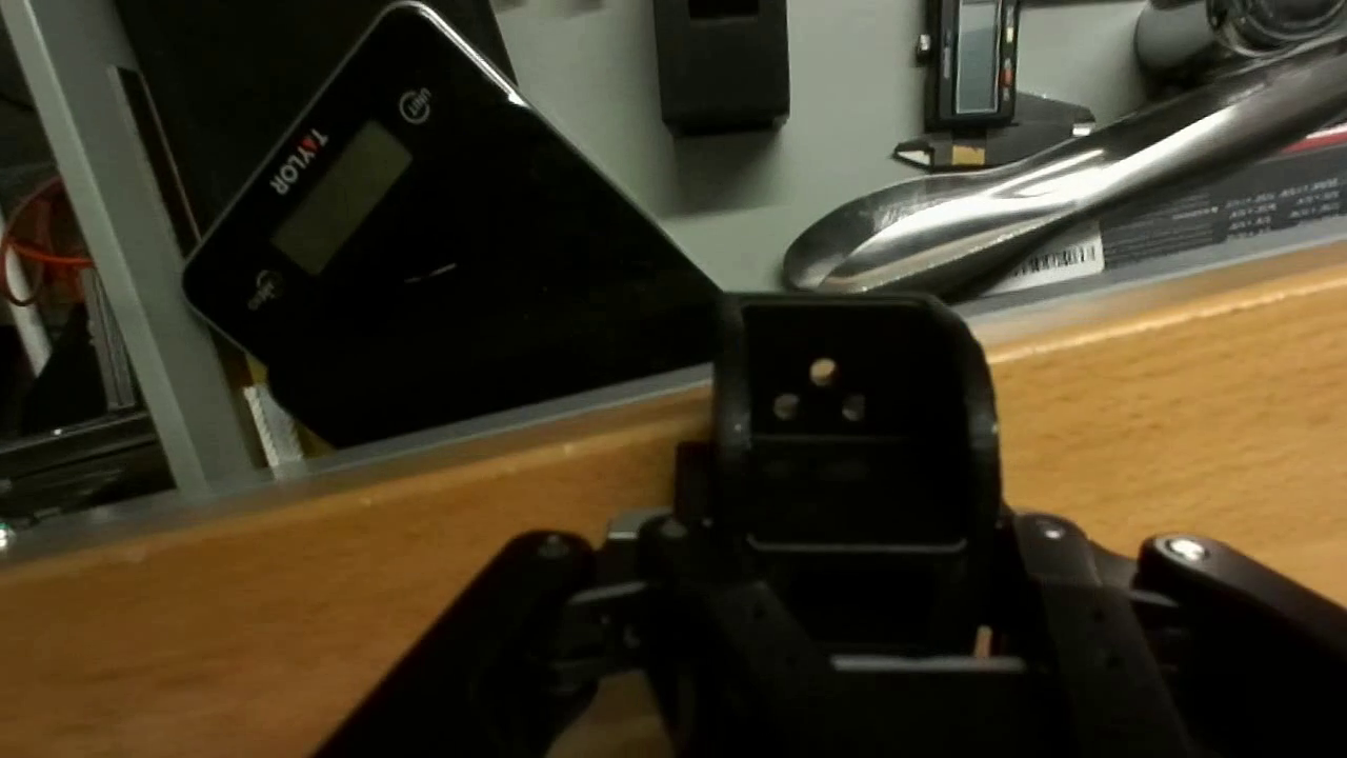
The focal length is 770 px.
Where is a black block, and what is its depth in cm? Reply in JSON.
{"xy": [724, 70], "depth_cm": 26.9}
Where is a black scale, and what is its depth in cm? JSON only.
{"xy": [443, 264], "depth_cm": 28.9}
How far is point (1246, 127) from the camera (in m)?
0.26
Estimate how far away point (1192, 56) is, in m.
0.27
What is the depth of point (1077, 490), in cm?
17.4
